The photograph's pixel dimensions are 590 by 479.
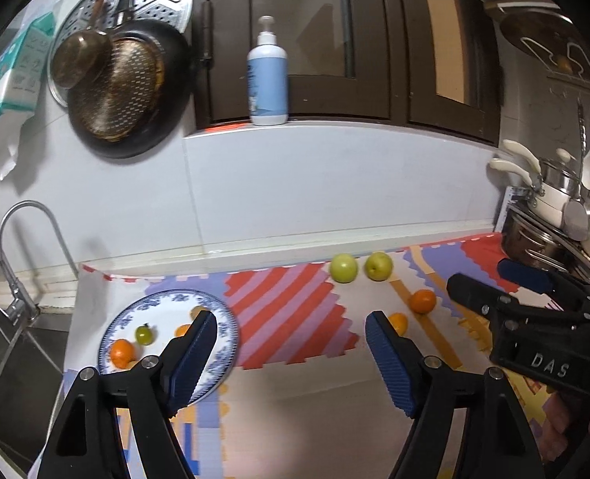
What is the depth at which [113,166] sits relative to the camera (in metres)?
0.297

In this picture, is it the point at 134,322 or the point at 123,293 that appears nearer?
the point at 134,322

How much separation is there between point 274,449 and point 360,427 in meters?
0.090

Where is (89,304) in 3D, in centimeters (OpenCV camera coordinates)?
(-34.3, 10.4, 28.2)

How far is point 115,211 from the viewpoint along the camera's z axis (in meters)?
0.334

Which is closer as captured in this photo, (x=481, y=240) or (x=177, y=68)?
(x=177, y=68)

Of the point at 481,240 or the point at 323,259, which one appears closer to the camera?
the point at 323,259

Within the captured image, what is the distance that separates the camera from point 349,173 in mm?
382

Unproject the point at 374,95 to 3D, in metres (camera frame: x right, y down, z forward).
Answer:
(0.152, -0.276, 0.382)

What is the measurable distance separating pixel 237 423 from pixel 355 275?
0.944 ft

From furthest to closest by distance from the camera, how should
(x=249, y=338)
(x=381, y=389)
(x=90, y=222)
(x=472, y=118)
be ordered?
(x=472, y=118)
(x=90, y=222)
(x=249, y=338)
(x=381, y=389)

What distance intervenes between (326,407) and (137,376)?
0.718ft

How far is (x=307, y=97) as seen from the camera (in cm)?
37.1

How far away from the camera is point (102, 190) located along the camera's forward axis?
310 mm

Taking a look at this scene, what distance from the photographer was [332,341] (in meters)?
0.291

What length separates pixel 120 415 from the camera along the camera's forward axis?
6.68 inches

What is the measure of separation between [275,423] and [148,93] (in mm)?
419

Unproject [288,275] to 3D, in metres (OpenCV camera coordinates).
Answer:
(-0.012, 0.062, 0.409)

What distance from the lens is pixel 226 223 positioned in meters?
0.388

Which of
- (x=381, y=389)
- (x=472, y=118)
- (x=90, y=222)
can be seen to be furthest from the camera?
(x=472, y=118)

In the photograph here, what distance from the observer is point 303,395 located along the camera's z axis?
0.224m

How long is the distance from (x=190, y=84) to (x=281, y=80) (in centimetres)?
13.3

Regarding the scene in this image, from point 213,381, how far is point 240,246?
23.7 cm
